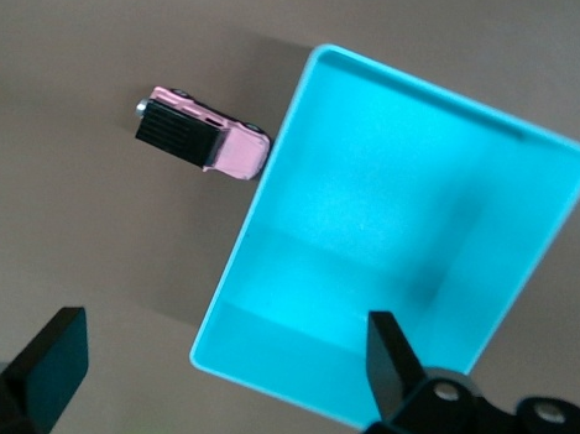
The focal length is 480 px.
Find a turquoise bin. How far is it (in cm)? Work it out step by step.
Position in the image: (396, 207)
Edges: (329, 417), (459, 96)
Apparent size = sqrt((459 - 329)^2 + (417 - 96)^2) = 346 px
True size: about 32.5 cm
Depth = focal length * true size / apparent size = 480 * 32.5 / 346 = 45.1 cm
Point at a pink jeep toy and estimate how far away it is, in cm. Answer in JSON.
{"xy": [200, 136], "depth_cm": 44.2}
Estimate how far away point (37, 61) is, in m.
0.480
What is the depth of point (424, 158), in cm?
47.4
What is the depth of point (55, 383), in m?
0.127
